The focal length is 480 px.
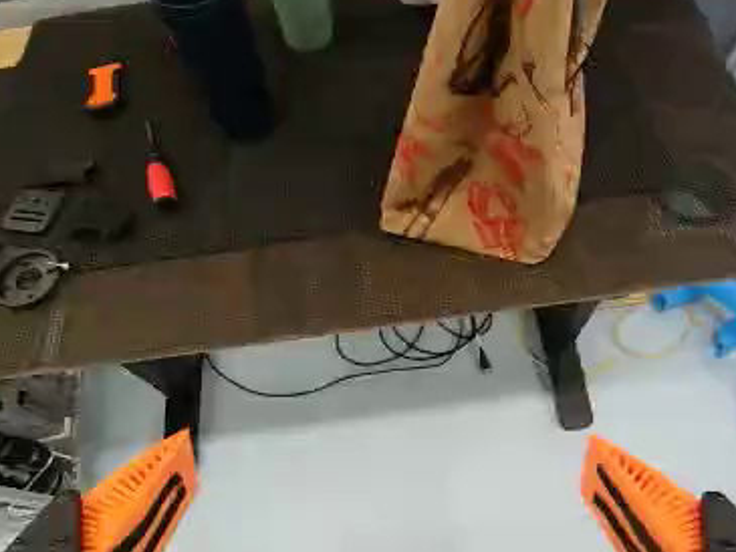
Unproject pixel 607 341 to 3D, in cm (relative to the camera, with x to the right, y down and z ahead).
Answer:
(57.9, 15.9, 112.0)

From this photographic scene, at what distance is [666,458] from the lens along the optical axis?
37.84 inches

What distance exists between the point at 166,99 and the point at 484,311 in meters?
0.525

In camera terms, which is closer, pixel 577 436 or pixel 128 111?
pixel 128 111

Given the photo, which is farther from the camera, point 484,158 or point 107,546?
point 484,158

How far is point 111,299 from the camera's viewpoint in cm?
53.5

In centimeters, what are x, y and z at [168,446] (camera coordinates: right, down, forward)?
(-6.8, 5.9, 16.0)

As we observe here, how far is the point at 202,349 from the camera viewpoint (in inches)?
19.49

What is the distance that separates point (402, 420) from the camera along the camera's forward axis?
1.071m

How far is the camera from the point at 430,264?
51.9cm

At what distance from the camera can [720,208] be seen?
52.0 centimetres

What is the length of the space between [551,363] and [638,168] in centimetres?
61.3

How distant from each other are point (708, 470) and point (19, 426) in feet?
4.608

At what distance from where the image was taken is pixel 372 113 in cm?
65.2

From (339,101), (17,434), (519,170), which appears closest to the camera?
(519,170)

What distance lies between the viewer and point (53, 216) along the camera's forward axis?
0.601 m

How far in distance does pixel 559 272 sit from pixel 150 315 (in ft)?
1.422

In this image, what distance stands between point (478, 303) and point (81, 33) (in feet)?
2.517

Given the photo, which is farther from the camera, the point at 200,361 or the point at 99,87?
the point at 200,361

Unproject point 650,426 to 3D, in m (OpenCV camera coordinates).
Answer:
(0.629, 0.333, 1.004)

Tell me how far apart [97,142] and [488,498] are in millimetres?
929

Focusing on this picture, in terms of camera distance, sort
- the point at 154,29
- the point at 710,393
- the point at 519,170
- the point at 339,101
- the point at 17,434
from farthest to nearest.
the point at 710,393 → the point at 17,434 → the point at 154,29 → the point at 339,101 → the point at 519,170

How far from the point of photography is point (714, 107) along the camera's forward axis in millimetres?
601
